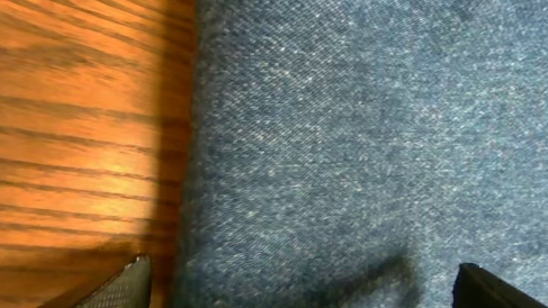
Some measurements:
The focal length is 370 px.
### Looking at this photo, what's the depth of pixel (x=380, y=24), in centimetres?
9 centimetres or so.

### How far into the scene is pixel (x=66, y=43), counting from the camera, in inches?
Approximately 4 inches.

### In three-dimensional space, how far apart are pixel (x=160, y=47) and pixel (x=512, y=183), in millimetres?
Estimated: 120 millimetres.

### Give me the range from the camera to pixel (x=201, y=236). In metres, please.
Somewhere near 0.09 metres.

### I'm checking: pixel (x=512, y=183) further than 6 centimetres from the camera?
yes

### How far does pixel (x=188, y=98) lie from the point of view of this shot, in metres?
Maybe 0.12 metres.

